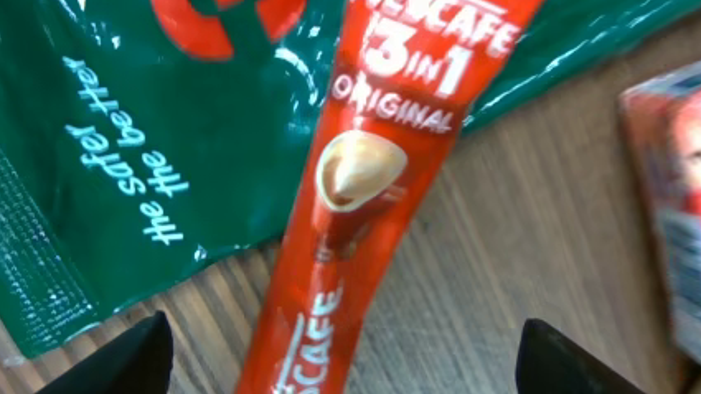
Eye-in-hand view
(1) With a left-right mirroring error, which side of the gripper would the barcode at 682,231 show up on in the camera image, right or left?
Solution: Left
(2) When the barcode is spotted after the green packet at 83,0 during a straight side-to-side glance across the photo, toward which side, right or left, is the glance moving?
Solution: Right
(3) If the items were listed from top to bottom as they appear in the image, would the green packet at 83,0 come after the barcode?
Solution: No
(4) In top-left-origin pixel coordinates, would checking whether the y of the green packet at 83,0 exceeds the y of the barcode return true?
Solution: No
